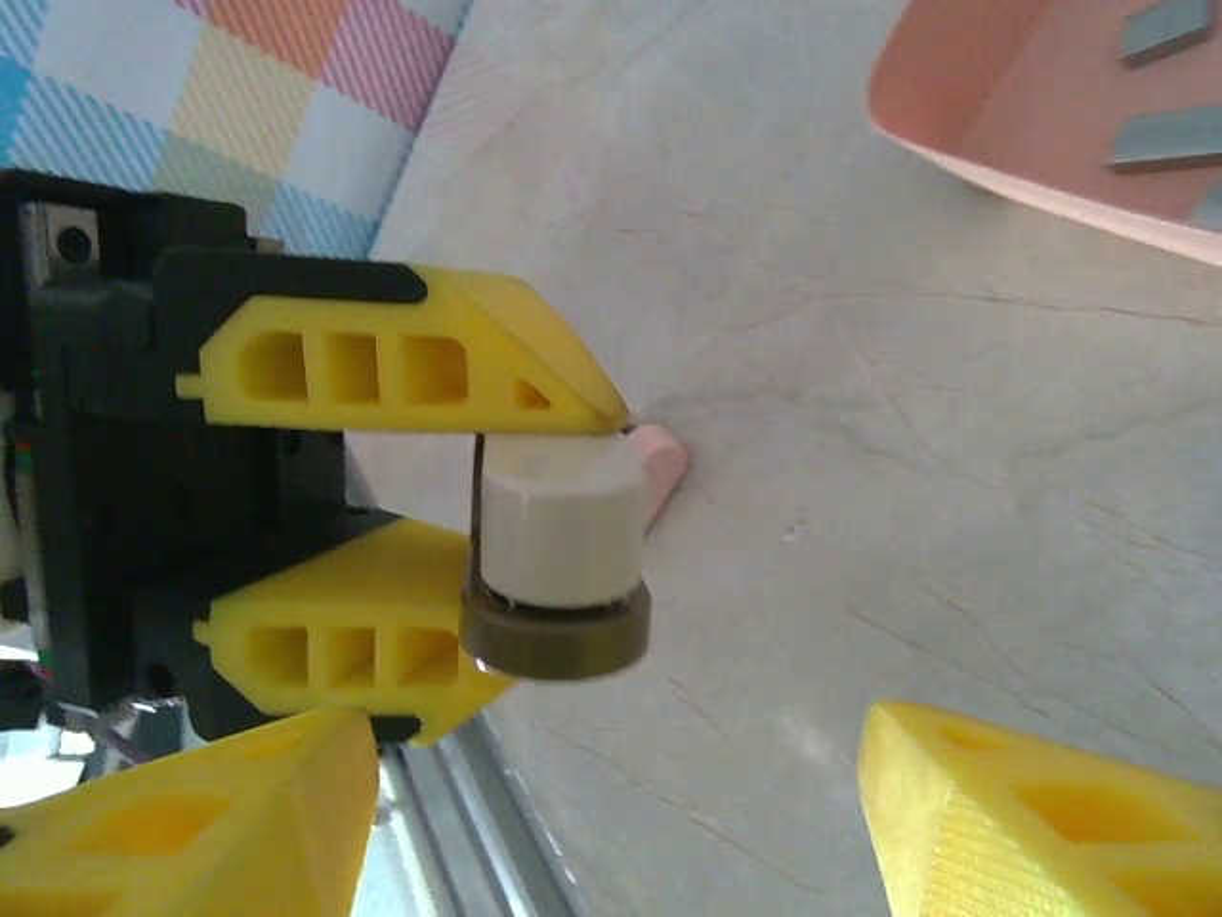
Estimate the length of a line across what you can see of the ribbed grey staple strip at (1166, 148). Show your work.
True size ≈ 1.4 cm
Edges: (1163, 114), (1169, 169)
Size in pixels = √((1169 - 1163)² + (169 - 114)²) = 55 px
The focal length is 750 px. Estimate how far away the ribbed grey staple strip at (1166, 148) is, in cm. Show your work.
Depth = focal length × true size / size in pixels = 750 × 1.4 / 55 = 19.1 cm
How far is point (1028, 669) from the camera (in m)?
0.185
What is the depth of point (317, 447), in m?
0.168
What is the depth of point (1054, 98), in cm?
21.0
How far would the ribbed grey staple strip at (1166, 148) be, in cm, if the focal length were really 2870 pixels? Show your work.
Depth = focal length × true size / size in pixels = 2870 × 1.4 / 55 = 73.1 cm
